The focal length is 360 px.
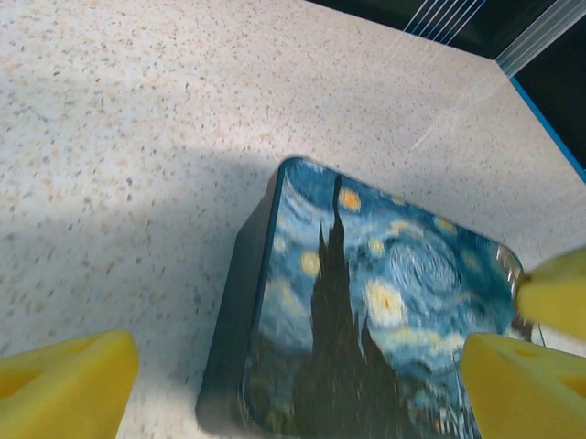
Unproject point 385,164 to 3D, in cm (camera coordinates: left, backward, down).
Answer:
(-8.9, -34.5, -5.3)

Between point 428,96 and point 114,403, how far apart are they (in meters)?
0.485

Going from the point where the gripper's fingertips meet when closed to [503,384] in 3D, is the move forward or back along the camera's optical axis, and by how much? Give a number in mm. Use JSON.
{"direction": "back", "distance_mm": 18}

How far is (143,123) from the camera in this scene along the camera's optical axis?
24.3 cm

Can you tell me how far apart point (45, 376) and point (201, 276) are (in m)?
0.142

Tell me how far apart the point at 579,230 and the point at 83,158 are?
57.2 cm

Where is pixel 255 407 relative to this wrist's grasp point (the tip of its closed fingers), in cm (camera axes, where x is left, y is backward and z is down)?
(1.3, -2.4, 2.8)

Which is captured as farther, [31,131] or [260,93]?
[260,93]

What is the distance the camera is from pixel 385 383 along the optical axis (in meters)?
0.142

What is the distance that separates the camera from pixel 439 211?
0.348m

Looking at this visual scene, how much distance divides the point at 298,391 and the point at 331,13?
0.471 meters

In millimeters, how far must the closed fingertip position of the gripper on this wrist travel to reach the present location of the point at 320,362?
47

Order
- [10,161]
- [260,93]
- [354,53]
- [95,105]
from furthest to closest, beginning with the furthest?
[354,53] > [260,93] > [95,105] > [10,161]

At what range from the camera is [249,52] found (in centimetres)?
33.7

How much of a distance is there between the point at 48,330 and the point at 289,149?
0.204 meters

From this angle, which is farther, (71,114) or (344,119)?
(344,119)

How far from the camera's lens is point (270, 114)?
30.6 centimetres

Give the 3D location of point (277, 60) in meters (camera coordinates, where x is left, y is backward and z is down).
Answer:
(0.015, -0.351, -0.156)

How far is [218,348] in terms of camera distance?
0.170m

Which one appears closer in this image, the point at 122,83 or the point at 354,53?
the point at 122,83

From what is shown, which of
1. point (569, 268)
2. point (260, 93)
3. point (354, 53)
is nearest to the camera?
point (569, 268)

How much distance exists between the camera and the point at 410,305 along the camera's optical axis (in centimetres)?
16.8

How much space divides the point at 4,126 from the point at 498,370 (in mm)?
256

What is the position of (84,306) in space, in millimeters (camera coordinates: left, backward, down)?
(103, -175, 43)

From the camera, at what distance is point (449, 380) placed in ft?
0.516

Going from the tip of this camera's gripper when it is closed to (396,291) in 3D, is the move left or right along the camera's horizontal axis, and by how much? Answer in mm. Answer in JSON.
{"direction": "right", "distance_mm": 48}

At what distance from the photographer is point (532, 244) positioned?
39.7 centimetres
